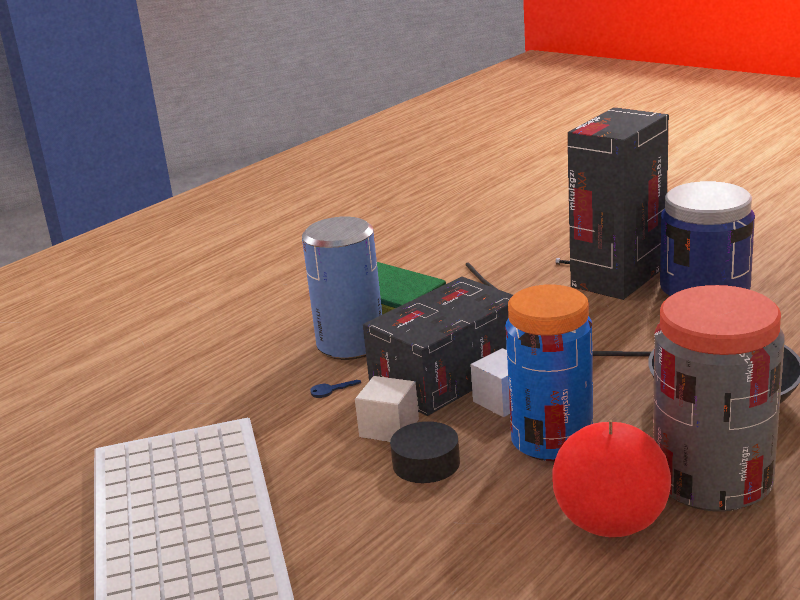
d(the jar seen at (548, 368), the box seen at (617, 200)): 29.8 cm
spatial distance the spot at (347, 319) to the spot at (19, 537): 34.2 cm
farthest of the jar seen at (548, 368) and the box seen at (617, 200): The box
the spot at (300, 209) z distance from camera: 141.5 cm
